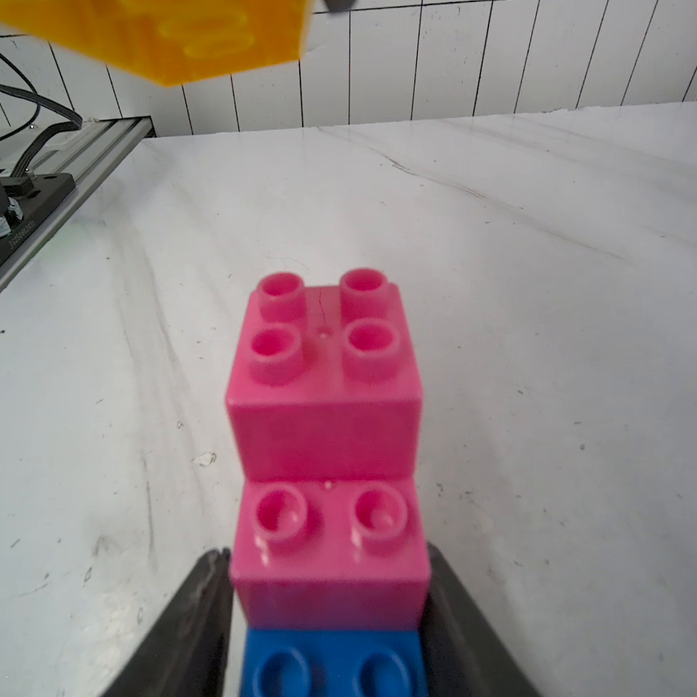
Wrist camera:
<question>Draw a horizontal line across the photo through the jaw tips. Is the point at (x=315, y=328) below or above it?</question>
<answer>above</answer>
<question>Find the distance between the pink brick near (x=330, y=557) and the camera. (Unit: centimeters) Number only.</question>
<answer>7.2</answer>
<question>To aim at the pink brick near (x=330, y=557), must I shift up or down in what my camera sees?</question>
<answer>up</answer>
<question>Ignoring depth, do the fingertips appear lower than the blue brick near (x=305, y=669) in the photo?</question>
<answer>no</answer>
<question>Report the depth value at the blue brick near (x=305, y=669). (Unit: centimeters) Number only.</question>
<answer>7.2</answer>
